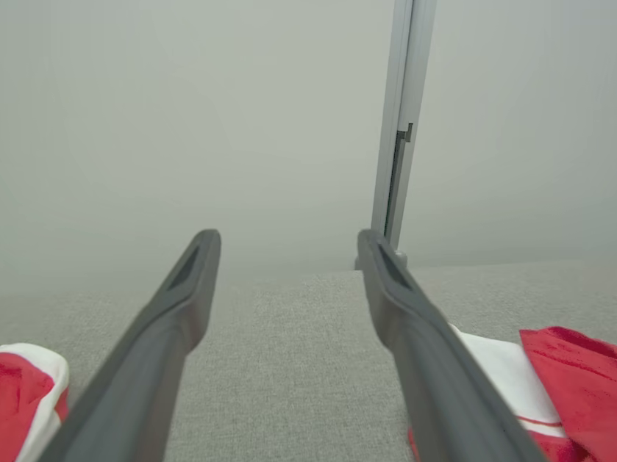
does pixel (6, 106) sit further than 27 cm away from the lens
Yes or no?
Yes
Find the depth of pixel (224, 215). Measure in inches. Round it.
Roughly 26 in
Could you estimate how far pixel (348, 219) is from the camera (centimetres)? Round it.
Roughly 69 cm
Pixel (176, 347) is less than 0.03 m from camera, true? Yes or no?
No
